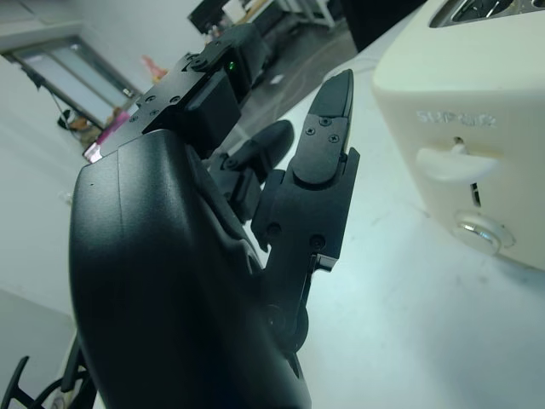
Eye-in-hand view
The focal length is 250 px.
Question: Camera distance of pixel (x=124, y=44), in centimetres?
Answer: The depth is 352.5 cm.

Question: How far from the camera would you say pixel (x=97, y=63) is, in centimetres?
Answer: The camera is 368.5 cm from pixel (x=97, y=63).

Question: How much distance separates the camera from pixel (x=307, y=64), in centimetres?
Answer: Depth: 255.6 cm.

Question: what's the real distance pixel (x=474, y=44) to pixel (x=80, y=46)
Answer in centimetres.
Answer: Best guess: 492.1 cm.

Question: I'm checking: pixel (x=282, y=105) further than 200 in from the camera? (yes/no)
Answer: no

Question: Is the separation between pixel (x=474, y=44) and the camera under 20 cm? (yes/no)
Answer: yes

